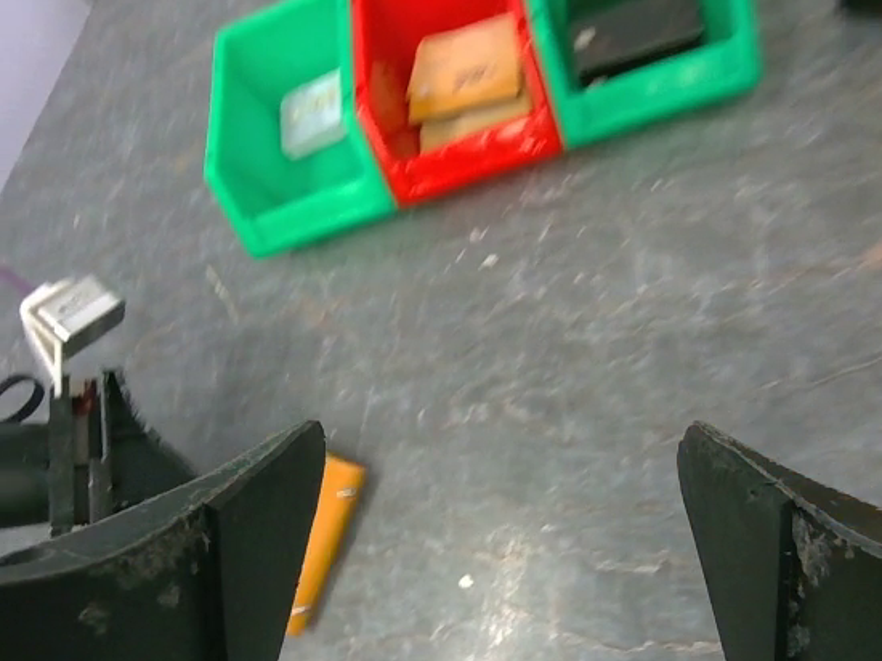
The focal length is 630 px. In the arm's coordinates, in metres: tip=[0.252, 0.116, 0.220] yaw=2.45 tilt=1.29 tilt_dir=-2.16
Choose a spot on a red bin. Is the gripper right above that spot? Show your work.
Red bin: pixel (398, 7)
Going straight down, the gripper lands at: (637, 534)
Offset right in the picture: about -0.133 m
Offset up in the picture: about 0.382 m
Picture right, in the arm's axes = (cos(yaw), sin(yaw)) = (cos(2.45), sin(2.45)) = (-0.770, 0.638)
Picture up, in the arm's axes = (-sin(yaw), cos(yaw)) = (-0.638, -0.770)
Move = offset right * picture right + offset up * picture up = -0.133 * (-0.770, 0.638) + 0.382 * (-0.638, -0.770) = (-0.141, -0.379) m
Goal = tip + move = (0.252, 0.116) + (-0.141, -0.379) = (0.111, -0.263) m
Distance to move = sqrt((-0.141)^2 + (-0.379)^2) = 0.404 m
Lined up (within 0.02 m)? 0.404 >= 0.02, so no
